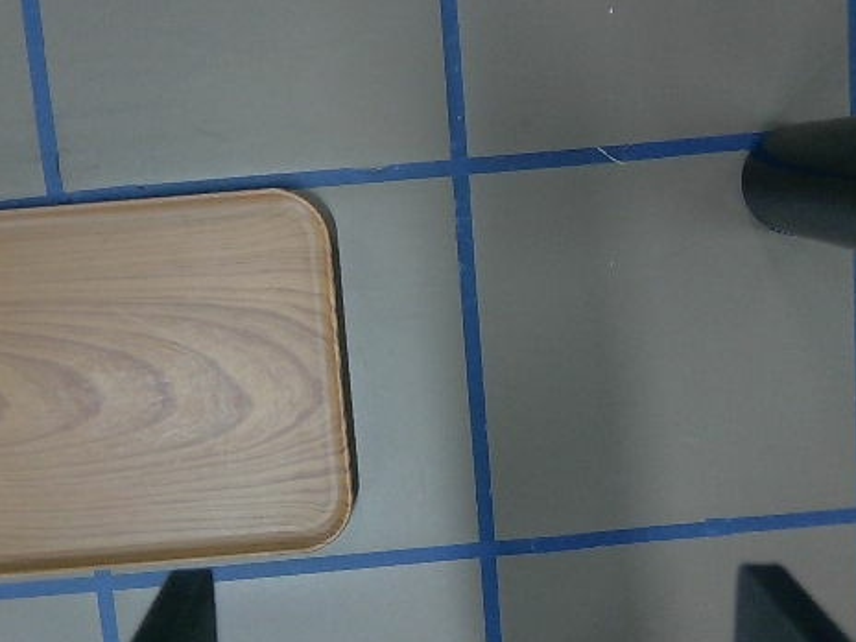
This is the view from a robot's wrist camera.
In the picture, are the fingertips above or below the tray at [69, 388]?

Below.

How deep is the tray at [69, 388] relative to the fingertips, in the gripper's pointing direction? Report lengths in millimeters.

358 millimeters.

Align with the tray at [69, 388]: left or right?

Left.

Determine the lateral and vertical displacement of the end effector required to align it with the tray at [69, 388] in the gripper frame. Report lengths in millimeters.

220 millimeters left, 49 millimeters down.

